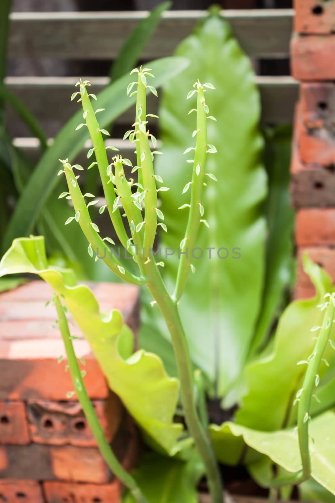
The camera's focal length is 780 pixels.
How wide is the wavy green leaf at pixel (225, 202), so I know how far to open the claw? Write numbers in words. thirteen centimetres
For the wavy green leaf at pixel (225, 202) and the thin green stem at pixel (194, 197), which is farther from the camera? the wavy green leaf
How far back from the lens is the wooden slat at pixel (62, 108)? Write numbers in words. one hundred thirty centimetres
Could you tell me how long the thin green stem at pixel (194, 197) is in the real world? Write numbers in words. seventeen centimetres
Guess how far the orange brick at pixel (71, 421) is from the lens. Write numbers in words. seventy-seven centimetres
